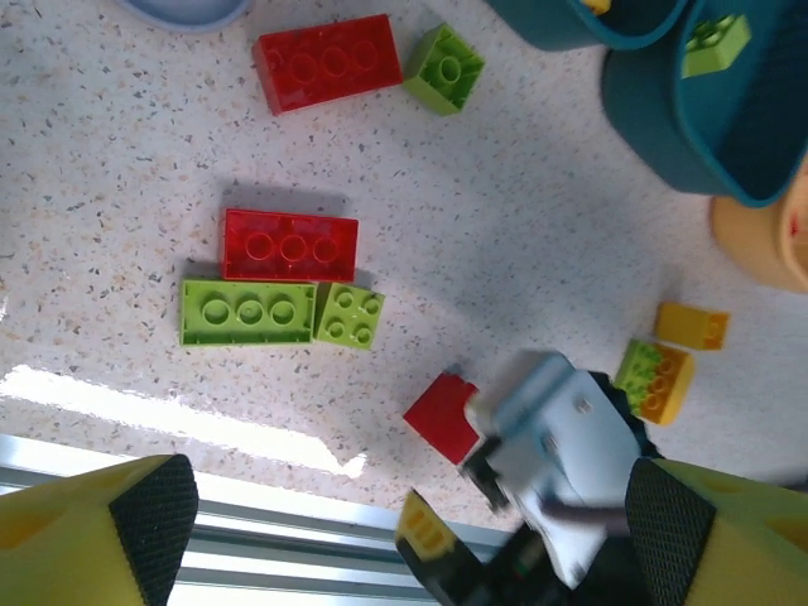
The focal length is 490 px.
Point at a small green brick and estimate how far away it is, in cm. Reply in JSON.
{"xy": [350, 314], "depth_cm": 25.8}
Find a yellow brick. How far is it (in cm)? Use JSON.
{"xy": [689, 326], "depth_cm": 38.6}
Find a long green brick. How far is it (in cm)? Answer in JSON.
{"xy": [246, 312], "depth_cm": 24.0}
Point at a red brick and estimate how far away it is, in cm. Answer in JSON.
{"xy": [291, 244], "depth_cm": 23.5}
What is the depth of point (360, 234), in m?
0.272
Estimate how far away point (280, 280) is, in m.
0.236
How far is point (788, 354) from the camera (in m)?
0.538
